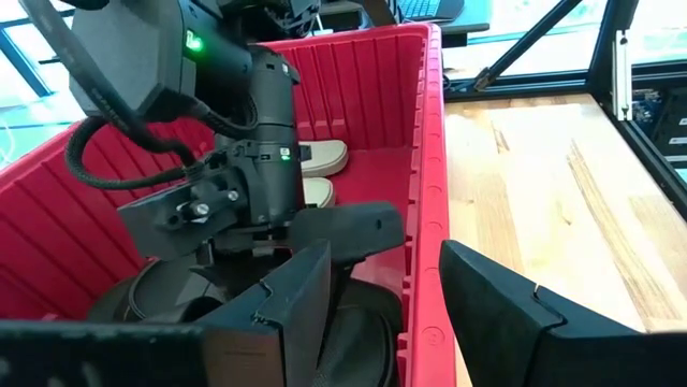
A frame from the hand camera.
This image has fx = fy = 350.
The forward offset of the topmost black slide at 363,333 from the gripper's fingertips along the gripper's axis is 10.1 centimetres.
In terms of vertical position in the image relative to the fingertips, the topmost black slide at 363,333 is further down.
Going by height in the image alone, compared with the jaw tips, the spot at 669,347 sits lower.
